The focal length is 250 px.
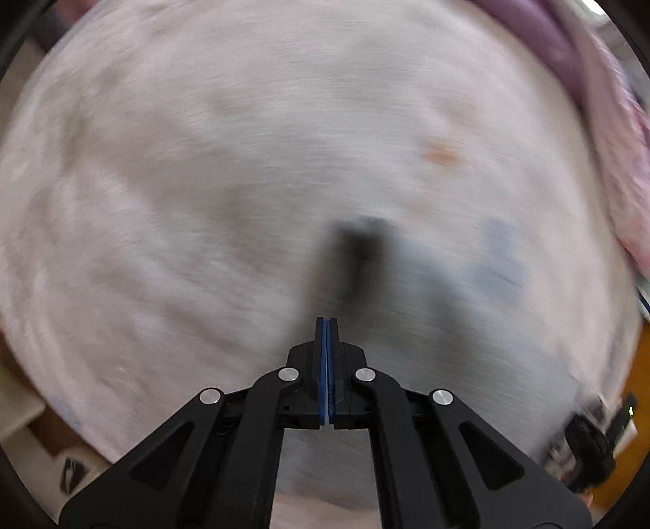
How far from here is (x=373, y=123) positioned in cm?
21.1

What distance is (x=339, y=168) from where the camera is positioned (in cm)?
20.1

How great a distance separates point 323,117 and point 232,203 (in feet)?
0.39

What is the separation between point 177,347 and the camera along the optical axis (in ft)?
0.55

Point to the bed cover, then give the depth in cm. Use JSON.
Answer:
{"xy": [203, 163], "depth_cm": 18.9}

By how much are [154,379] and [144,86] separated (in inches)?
12.99

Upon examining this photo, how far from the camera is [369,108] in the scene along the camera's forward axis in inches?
8.41

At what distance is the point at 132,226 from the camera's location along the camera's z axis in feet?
0.57

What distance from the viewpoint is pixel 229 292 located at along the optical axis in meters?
0.18

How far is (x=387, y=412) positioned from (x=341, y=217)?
0.15 meters

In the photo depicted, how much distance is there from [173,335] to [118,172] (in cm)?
17.3

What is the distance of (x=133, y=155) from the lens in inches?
7.15

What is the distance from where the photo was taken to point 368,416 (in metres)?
0.07

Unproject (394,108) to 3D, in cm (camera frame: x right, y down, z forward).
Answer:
(7.7, -16.8, 21.7)

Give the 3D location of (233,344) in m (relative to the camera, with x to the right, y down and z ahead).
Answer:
(-0.065, 0.056, 0.174)

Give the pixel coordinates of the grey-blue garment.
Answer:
[427, 326]
